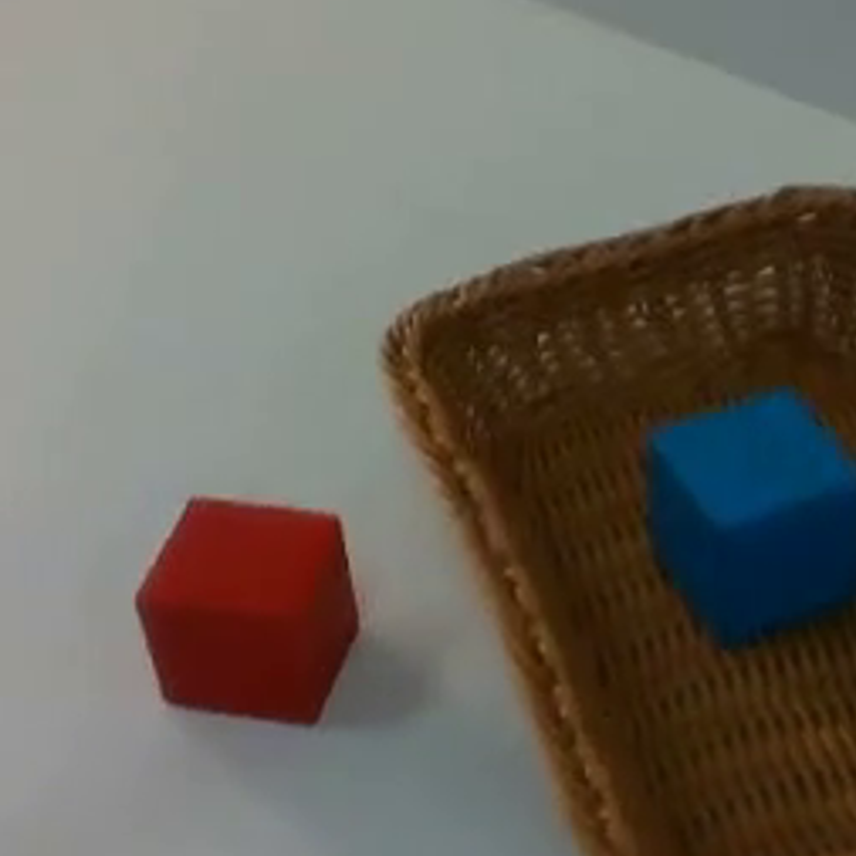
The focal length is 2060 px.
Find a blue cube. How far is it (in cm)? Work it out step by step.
Location: (759, 512)
Endpoints: (726, 406), (794, 626)
Size in pixels = sqrt((794 - 726)^2 + (626 - 406)^2) = 230 px
True size: about 7.1 cm
Depth = focal length * true size / size in pixels = 2060 * 7.1 / 230 = 63.6 cm
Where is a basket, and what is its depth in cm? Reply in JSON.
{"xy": [543, 651], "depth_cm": 56.7}
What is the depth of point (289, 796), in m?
0.610
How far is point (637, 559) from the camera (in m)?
0.665
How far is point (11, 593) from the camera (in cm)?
68.0
